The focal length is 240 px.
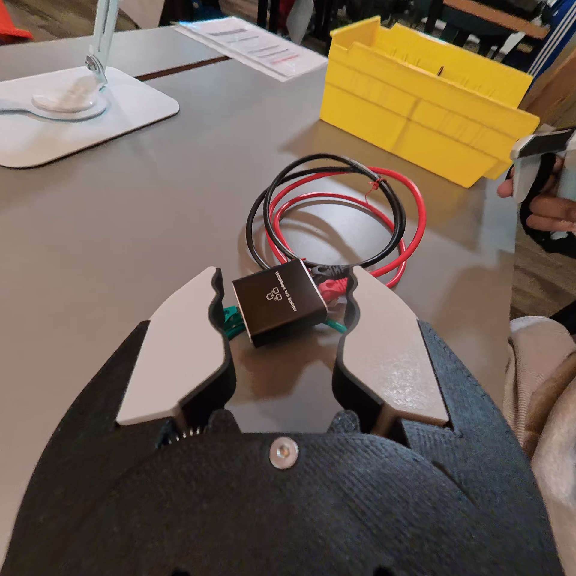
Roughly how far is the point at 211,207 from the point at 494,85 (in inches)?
20.61

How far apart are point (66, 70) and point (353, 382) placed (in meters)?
0.540

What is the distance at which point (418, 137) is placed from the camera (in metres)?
0.354

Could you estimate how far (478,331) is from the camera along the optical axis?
233 mm

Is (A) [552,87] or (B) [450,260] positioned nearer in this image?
(B) [450,260]

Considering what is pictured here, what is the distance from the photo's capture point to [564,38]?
1.219 meters

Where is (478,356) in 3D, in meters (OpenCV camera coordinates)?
(0.172, 0.062, 0.218)

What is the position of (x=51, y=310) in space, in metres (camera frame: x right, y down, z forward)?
(-0.171, 0.017, 0.175)

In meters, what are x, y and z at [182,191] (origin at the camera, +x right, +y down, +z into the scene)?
(-0.115, -0.105, 0.263)

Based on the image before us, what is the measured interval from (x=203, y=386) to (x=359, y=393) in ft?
0.142

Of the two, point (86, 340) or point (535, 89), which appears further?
point (535, 89)

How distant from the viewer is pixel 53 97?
0.290 m

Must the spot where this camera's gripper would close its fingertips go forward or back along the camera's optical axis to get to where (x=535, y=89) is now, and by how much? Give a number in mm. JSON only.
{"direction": "forward", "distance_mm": 1797}

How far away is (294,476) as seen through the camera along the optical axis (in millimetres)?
47

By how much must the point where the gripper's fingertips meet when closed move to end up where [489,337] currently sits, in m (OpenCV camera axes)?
(0.195, 0.056, 0.087)

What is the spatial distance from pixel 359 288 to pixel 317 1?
4476 millimetres

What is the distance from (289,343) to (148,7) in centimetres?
286.8

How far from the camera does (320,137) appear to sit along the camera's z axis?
0.377 m

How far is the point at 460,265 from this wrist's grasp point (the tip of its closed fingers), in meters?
0.241

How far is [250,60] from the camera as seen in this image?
0.489 m

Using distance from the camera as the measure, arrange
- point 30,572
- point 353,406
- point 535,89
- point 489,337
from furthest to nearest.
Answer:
point 535,89 > point 489,337 > point 353,406 > point 30,572

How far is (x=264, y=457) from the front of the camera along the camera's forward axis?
0.049 m

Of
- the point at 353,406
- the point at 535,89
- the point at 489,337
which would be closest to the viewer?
the point at 353,406

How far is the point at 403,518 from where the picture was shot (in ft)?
0.136

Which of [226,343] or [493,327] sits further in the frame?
[493,327]

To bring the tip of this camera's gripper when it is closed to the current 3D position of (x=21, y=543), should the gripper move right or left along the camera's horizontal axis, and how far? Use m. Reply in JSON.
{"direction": "left", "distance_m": 0.045}

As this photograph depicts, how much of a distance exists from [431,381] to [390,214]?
0.922 feet
